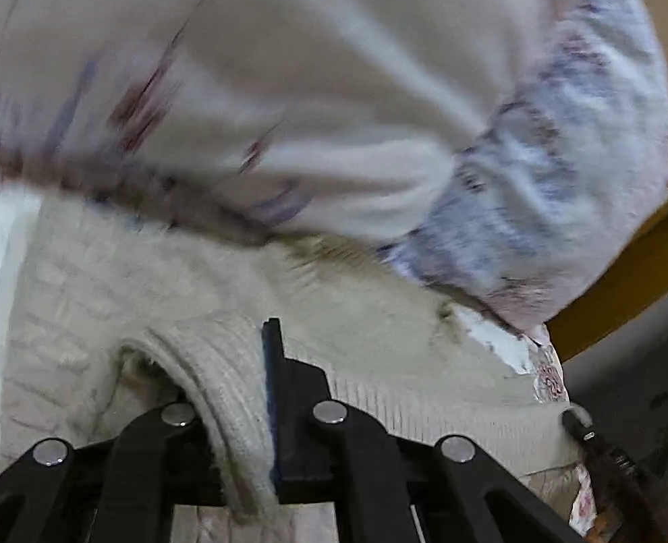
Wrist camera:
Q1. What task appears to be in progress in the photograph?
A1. A knitted garment appears to be being handled, possibly in order to fold or arrange it.

Q2. Which is the more distant of point (63, 7) and the cream ribbed knit sweater at (135, 304)?
A2. I'd go with the cream ribbed knit sweater at (135, 304).

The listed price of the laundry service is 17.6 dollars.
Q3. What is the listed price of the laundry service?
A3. The listed price of the laundry service is 17.6 dollars.

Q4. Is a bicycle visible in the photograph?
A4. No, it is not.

Q5. Let me know the depth of point (480, 169).
A5. 33.1 cm.

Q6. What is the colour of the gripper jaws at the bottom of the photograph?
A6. The gripper jaws are black.

